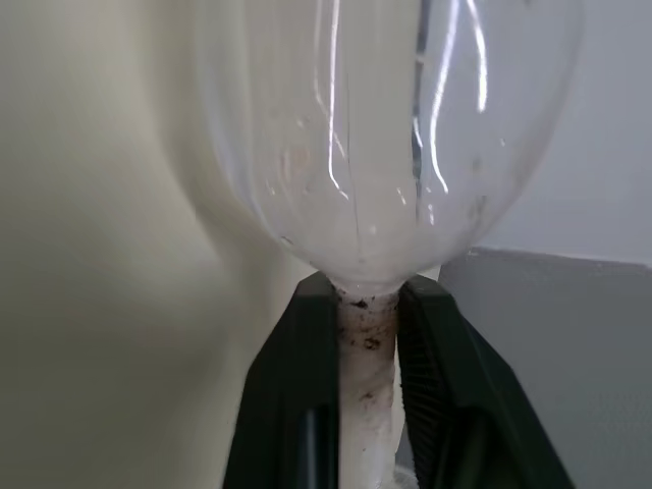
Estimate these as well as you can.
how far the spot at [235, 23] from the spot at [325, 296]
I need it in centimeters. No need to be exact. The distance is about 6 cm.
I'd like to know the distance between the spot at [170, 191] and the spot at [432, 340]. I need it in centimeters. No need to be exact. They're about 6 cm apart.
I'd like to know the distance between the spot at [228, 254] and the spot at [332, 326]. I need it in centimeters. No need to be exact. Roughly 4 cm in a straight line.
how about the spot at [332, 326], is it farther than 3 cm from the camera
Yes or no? yes
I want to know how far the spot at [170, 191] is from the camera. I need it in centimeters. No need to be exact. I'd estimate 8 cm.
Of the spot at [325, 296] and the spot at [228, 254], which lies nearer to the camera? The nearer one is the spot at [325, 296].
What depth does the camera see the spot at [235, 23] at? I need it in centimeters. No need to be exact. The depth is 8 cm.
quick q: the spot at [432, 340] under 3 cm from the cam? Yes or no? no
